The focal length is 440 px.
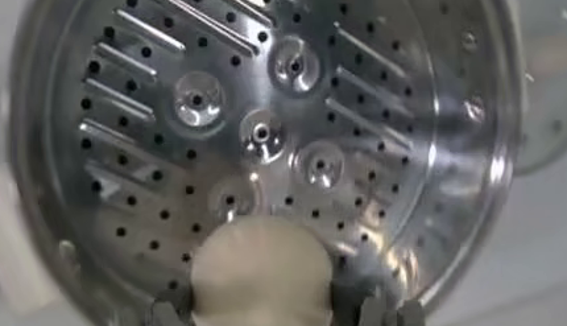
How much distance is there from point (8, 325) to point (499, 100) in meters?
0.469

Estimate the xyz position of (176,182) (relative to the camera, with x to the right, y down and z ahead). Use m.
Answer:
(-0.073, 0.013, 0.290)

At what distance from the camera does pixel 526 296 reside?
0.590m

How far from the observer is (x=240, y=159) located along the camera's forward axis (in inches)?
11.78

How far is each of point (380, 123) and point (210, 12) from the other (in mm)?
142

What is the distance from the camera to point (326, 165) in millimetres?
316

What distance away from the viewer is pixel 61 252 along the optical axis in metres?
0.209

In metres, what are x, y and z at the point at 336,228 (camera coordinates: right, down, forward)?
(0.039, 0.049, 0.327)

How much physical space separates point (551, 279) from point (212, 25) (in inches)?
22.42

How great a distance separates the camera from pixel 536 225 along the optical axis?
0.583 metres

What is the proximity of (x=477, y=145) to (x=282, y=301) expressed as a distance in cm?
17.8

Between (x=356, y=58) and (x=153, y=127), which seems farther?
(x=356, y=58)

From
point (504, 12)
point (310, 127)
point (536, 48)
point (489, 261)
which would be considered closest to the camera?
point (504, 12)

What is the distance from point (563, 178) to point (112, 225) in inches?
22.27

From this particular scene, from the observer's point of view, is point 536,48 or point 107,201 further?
point 536,48

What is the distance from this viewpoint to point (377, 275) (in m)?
0.327

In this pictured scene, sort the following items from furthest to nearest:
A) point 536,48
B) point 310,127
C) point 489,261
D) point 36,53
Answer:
point 489,261 → point 536,48 → point 310,127 → point 36,53

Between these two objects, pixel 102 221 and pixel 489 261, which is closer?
pixel 102 221

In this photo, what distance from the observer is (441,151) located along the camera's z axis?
33.7cm

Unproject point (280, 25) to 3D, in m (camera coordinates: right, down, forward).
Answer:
(-0.003, -0.090, 0.297)

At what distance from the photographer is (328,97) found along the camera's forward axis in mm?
314

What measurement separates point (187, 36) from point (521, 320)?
565 millimetres

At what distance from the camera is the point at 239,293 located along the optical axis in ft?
0.750
